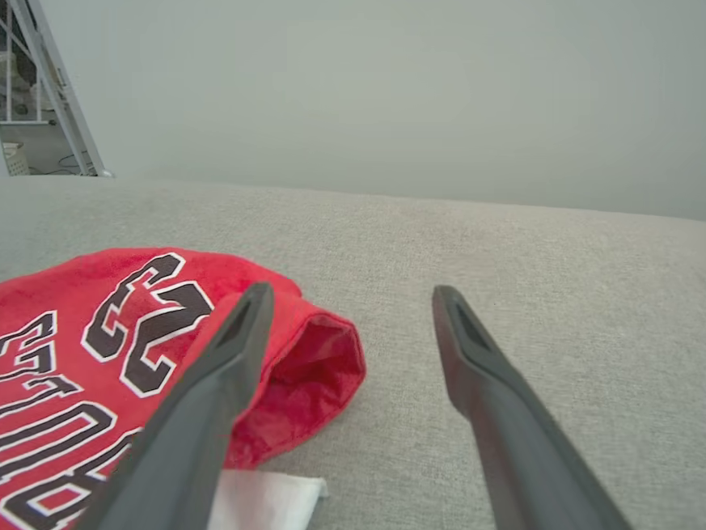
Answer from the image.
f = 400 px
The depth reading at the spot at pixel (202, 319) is 21.6 cm.
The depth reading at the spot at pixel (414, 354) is 25.6 cm.
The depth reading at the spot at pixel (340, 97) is 61.1 cm.
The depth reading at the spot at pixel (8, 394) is 20.0 cm.
